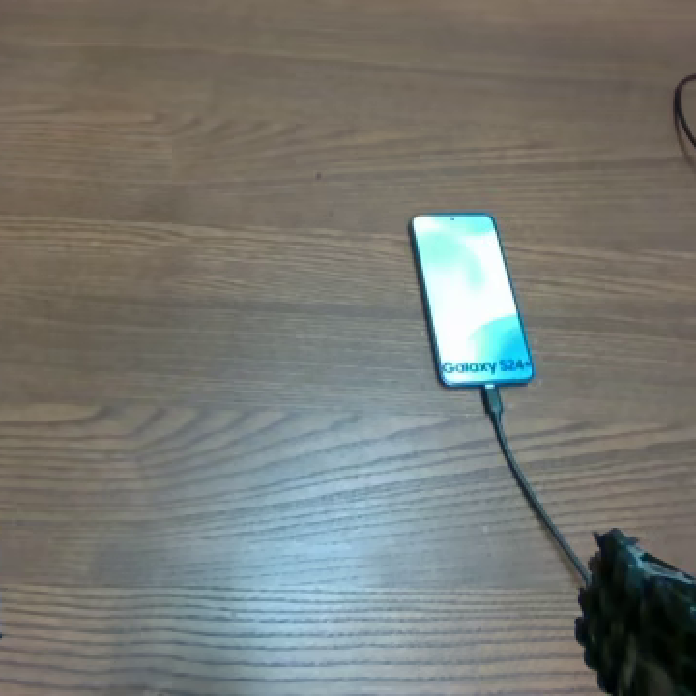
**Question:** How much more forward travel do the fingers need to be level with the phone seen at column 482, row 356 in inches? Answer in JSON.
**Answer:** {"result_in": 14.3}

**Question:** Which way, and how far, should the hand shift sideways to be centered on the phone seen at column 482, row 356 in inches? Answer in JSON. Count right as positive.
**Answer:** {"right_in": 5.6}

